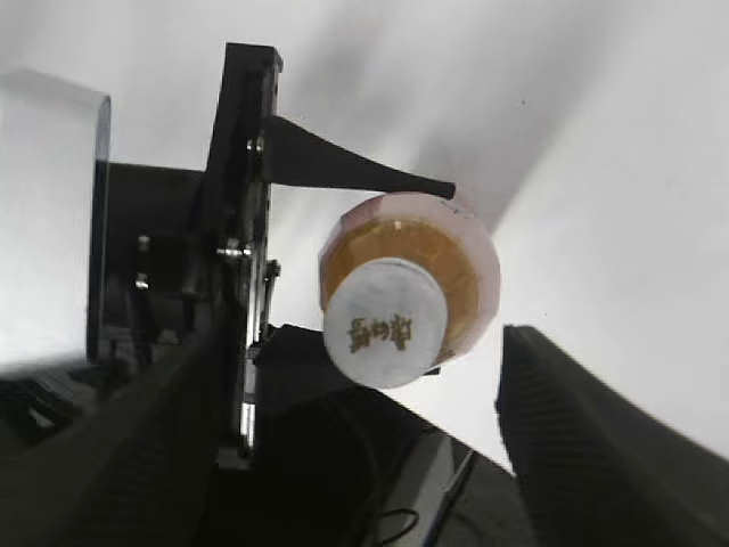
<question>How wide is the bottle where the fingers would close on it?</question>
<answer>Around 2.3 inches.</answer>
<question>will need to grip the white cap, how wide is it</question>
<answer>Around 1.1 inches.</answer>
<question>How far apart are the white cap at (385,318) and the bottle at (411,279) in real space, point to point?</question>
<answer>Around 0.4 inches.</answer>
